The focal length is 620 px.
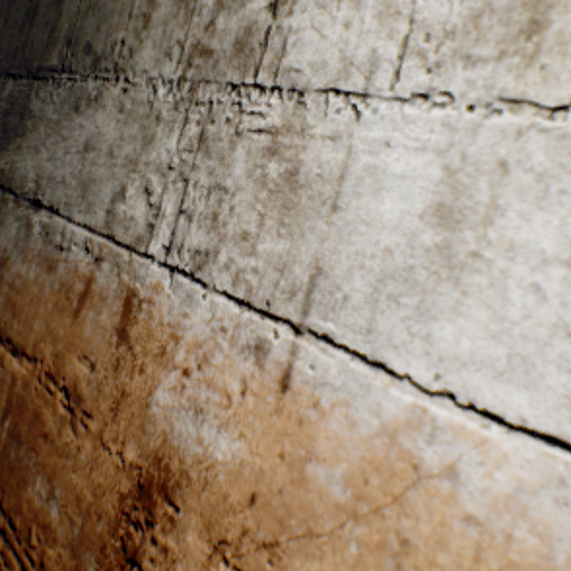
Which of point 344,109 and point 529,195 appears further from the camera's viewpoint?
point 344,109

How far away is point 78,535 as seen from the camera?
118 cm

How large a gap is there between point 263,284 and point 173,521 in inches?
15.6

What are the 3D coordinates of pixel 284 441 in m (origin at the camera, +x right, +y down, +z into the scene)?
(-0.01, 0.20, 0.91)

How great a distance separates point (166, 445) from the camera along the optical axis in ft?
3.48

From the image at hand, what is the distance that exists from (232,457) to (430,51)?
2.09 ft

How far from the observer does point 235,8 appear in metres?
1.08

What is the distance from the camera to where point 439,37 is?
0.81m

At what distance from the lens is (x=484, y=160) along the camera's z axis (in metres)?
0.76

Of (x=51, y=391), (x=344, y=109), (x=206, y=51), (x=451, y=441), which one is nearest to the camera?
(x=451, y=441)

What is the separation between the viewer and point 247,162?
102 centimetres

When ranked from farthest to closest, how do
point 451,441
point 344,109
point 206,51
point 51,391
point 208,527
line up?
point 51,391 → point 206,51 → point 208,527 → point 344,109 → point 451,441

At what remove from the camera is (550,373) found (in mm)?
702

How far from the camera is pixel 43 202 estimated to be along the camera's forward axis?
1.46 m

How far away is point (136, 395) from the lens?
1125 millimetres

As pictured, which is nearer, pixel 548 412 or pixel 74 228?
pixel 548 412

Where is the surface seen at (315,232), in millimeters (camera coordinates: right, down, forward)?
(38, -82, 912)

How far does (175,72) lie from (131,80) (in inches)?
6.3

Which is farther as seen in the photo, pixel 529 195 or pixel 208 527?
pixel 208 527

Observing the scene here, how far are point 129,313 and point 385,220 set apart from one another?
1.83 ft

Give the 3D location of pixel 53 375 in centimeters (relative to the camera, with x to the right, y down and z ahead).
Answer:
(-50, 19, 132)

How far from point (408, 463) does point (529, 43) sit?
508 mm

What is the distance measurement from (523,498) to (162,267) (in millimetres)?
665
